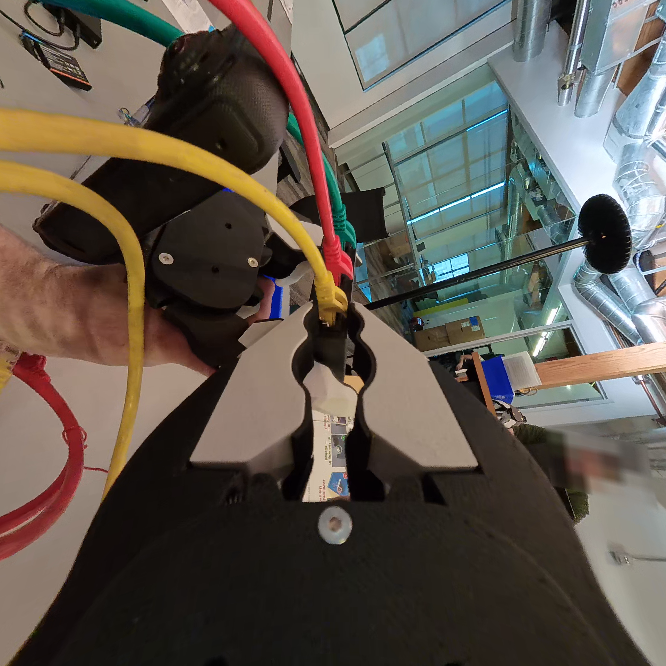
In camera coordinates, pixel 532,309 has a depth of 4.9 m.
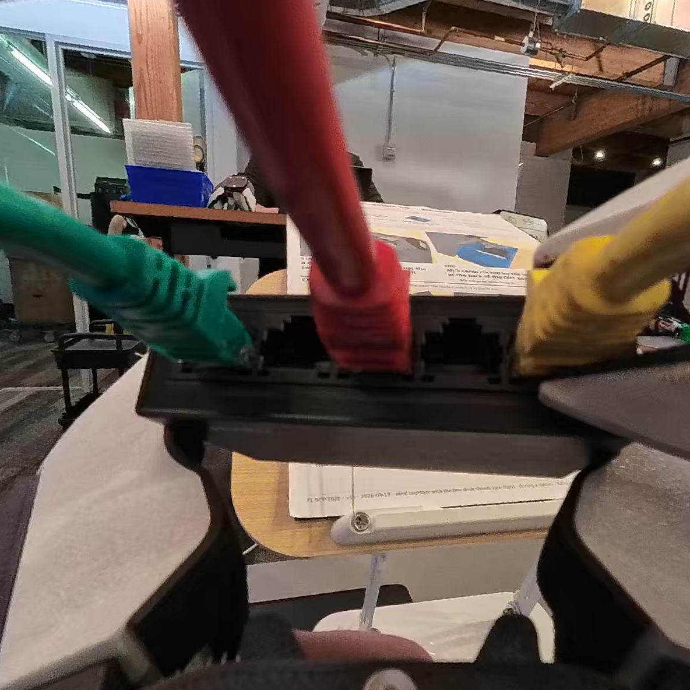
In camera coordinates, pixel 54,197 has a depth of 5.2 m.
